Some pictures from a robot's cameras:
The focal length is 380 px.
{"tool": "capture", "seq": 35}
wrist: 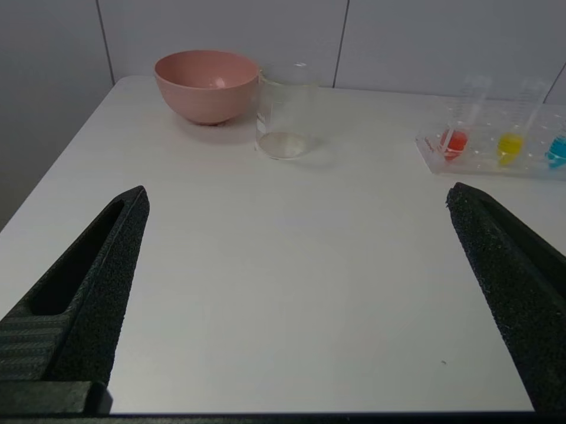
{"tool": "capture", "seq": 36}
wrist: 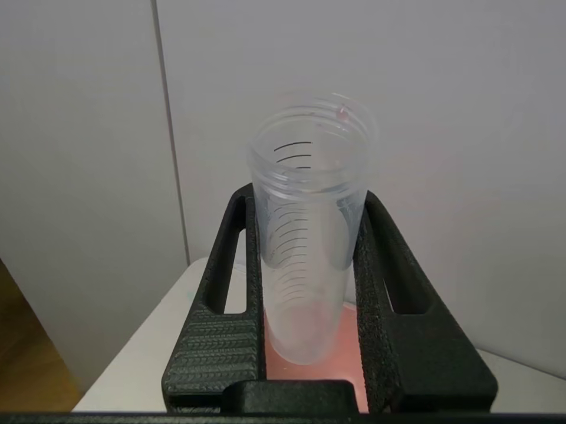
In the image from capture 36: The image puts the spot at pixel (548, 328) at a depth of 32.2 cm.
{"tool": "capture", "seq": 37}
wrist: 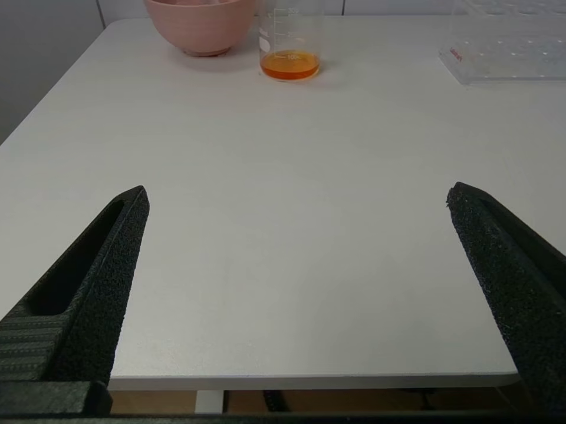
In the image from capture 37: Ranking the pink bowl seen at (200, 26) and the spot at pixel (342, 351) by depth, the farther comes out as the pink bowl seen at (200, 26).
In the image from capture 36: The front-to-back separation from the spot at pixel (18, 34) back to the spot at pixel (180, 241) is 11.7 cm.
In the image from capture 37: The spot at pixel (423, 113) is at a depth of 40.0 cm.
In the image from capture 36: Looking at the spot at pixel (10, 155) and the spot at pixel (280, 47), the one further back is the spot at pixel (10, 155).
